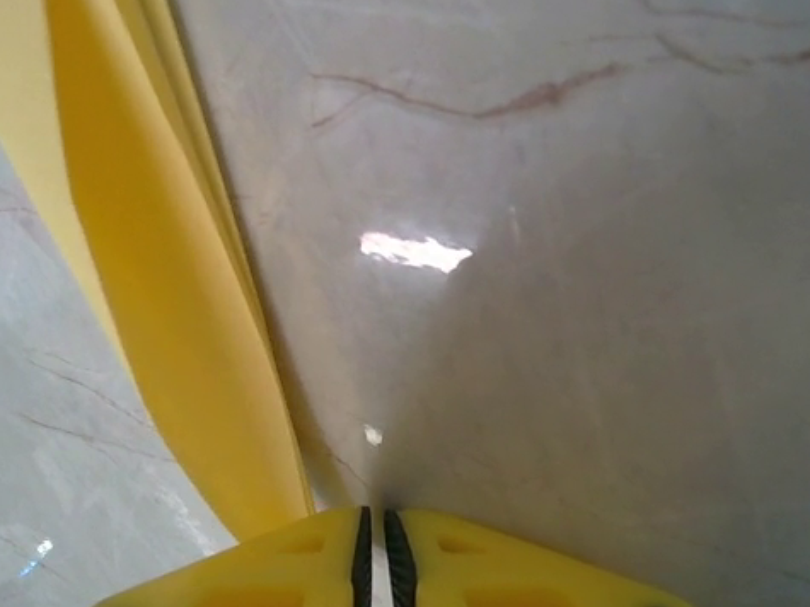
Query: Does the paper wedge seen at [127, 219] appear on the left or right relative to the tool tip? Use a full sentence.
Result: Measured against the claw, the paper wedge seen at [127, 219] lies left.
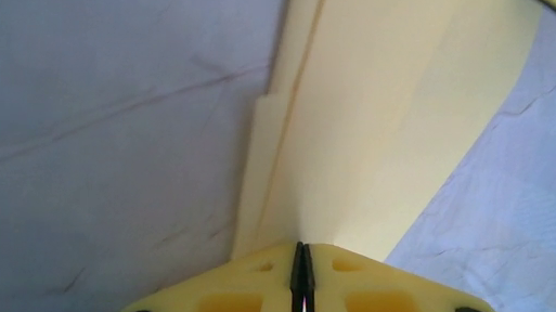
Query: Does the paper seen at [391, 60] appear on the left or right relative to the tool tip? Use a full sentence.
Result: Measured against the claw, the paper seen at [391, 60] lies right.
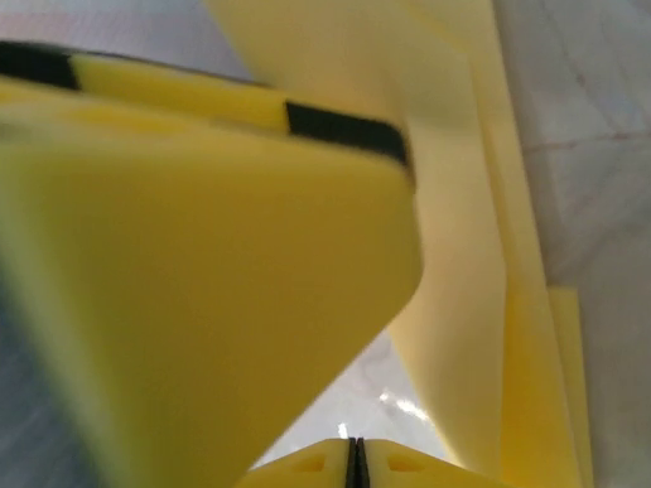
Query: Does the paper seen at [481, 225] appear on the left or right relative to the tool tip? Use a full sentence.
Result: Measured against the claw, the paper seen at [481, 225] lies right.
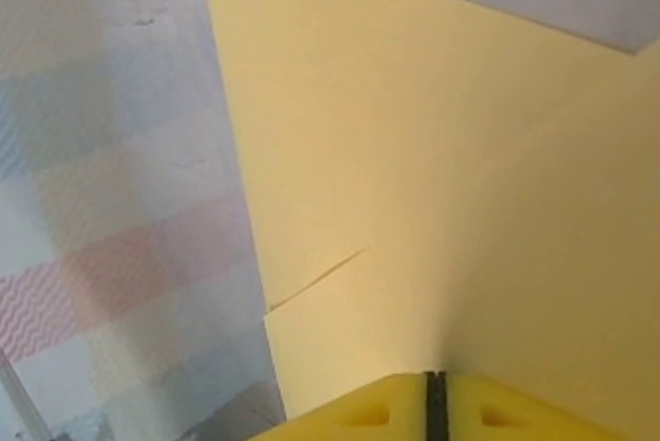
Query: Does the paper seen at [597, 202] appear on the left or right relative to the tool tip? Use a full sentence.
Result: Measured against the claw, the paper seen at [597, 202] lies right.
